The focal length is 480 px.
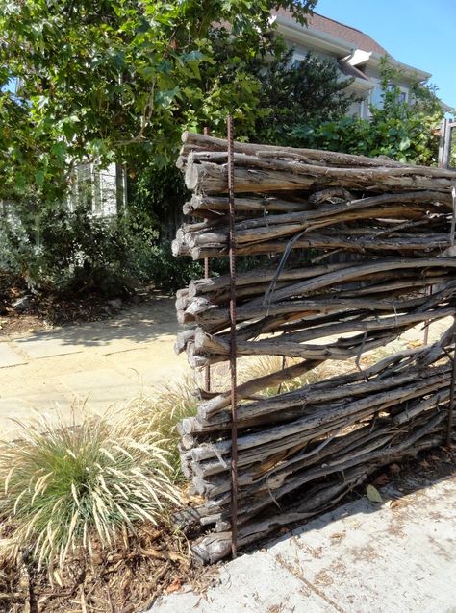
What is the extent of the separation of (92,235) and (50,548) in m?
6.12

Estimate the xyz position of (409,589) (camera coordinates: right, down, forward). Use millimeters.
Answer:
(765, 1195, 2045)

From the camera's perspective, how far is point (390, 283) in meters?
2.74

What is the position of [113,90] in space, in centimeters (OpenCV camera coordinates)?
(-141, -265, 594)

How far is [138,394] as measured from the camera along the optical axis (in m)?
4.09

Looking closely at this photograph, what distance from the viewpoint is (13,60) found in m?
6.26

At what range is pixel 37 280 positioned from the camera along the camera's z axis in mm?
7082

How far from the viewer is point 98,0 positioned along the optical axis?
680 cm

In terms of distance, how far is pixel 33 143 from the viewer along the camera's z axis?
19.9ft

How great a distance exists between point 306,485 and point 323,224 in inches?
57.5

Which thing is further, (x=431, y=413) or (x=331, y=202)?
(x=431, y=413)

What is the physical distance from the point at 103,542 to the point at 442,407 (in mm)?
2323

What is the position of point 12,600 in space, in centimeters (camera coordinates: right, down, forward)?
(-86, 118, 194)

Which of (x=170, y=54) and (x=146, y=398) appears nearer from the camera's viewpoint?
(x=146, y=398)

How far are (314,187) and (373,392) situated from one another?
1236 millimetres

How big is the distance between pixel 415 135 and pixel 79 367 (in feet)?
18.5

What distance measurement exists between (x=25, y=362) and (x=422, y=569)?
4265 mm

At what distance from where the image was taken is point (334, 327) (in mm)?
2539

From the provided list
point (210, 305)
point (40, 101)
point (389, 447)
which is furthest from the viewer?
point (40, 101)

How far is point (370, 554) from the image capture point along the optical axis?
2248 mm

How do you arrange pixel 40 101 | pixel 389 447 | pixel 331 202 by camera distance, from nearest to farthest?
pixel 331 202 < pixel 389 447 < pixel 40 101

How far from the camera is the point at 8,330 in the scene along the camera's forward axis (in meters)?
6.52

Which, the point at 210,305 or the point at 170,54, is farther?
the point at 170,54
